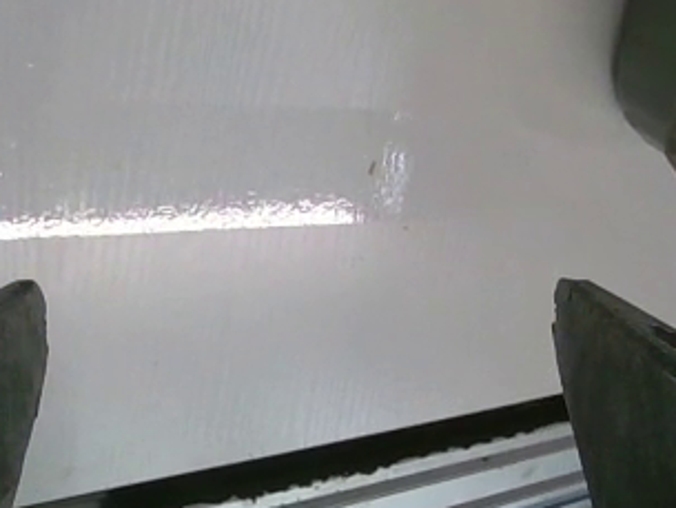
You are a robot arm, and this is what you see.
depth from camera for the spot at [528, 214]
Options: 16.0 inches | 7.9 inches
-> 16.0 inches
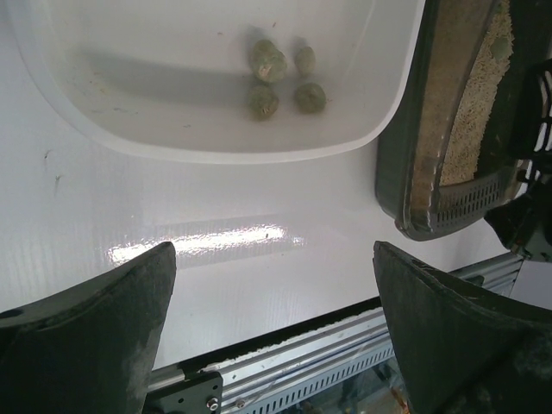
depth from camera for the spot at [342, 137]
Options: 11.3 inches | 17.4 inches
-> 11.3 inches
